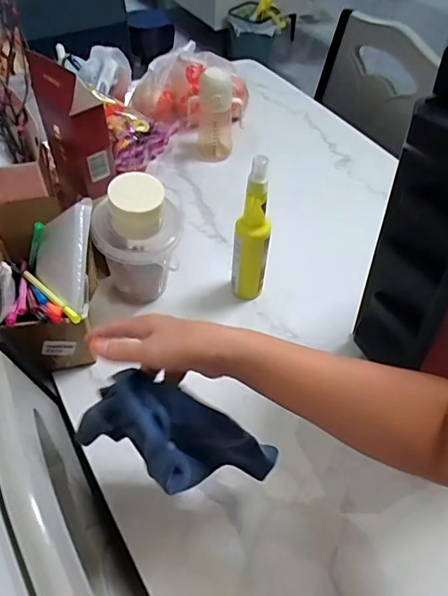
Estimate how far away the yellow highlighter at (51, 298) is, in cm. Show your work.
Endpoints: (22, 272), (79, 322)
True size ≈ 9.6 cm
Apparent size = √((79 - 22)² + (322 - 272)²) = 76 px
Focal length ≈ 460 px
Depth = focal length · true size / apparent size = 460 · 9.6 / 76 = 58.1 cm
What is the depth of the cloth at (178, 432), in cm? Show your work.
Endpoints: (100, 390), (262, 481)
True size ≈ 17.4 cm
Apparent size = √((262 - 100)² + (481 - 390)²) = 186 px
Depth = focal length · true size / apparent size = 460 · 17.4 / 186 = 43.0 cm
